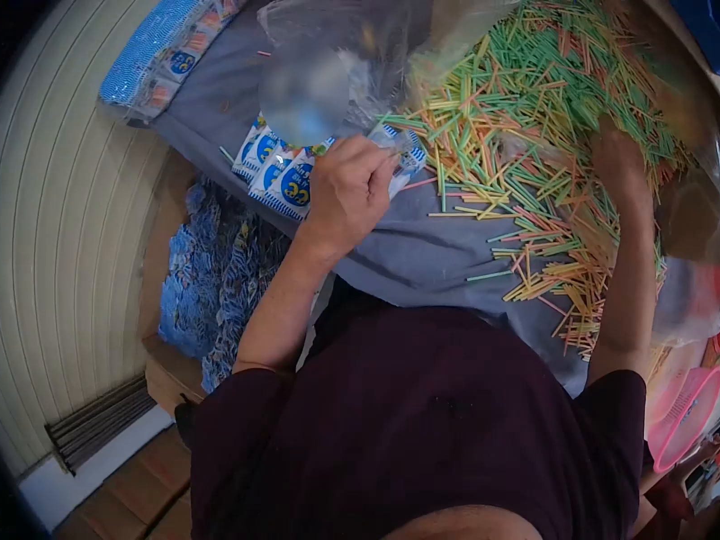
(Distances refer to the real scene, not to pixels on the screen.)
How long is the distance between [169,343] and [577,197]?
1.065 metres

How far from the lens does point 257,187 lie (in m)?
0.320

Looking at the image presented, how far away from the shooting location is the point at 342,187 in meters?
0.235

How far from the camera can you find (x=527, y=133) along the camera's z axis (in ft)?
0.900

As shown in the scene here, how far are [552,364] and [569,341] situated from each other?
0.148ft

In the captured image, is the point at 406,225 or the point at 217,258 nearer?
the point at 406,225

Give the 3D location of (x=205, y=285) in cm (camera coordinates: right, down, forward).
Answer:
(-43.4, 4.2, 69.3)

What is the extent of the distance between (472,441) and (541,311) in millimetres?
201

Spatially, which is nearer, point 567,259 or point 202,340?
point 567,259

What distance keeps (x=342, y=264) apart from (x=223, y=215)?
477 millimetres

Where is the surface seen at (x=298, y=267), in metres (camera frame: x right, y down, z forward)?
(-0.064, -0.002, 0.283)

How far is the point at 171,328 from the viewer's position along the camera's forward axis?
714 millimetres

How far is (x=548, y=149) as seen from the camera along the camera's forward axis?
0.278 m

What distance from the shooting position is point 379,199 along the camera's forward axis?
264mm

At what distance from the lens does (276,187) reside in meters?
0.315

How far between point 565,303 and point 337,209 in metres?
0.340

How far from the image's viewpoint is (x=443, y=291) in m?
0.330

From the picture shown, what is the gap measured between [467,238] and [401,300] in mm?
114

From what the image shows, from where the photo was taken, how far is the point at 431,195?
1.089 feet

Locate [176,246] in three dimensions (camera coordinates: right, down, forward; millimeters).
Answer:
(-522, -68, 660)

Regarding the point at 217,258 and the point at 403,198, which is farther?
the point at 217,258
